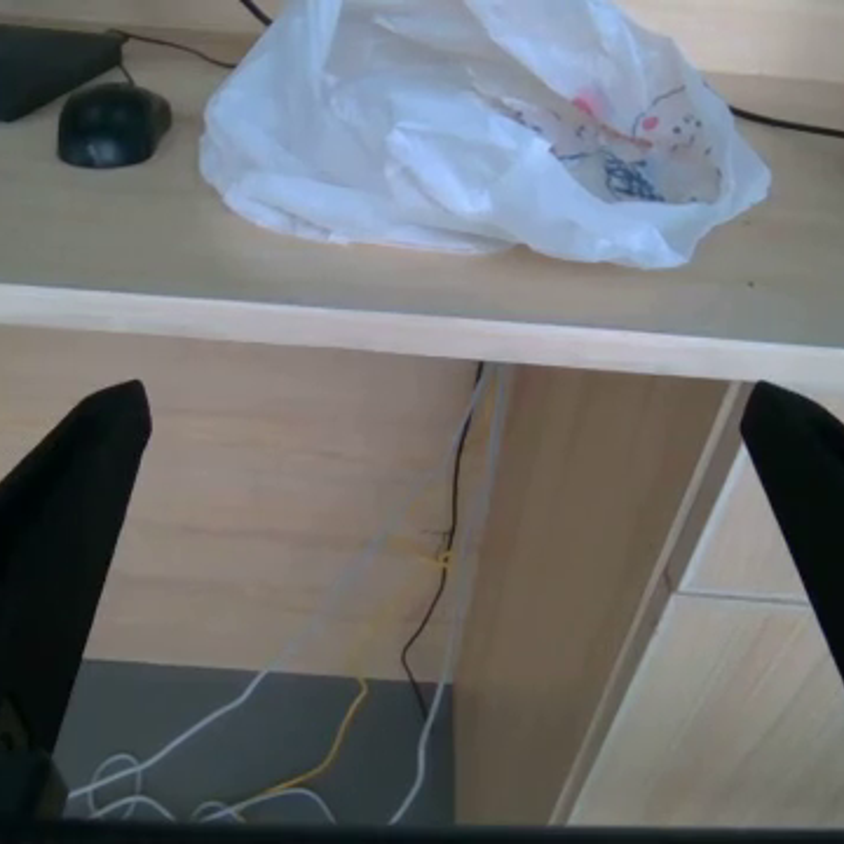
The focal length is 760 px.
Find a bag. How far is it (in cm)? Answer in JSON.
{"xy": [470, 118], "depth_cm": 28.0}
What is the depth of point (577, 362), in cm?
30.0
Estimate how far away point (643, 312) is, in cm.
30.9
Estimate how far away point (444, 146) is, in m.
0.286
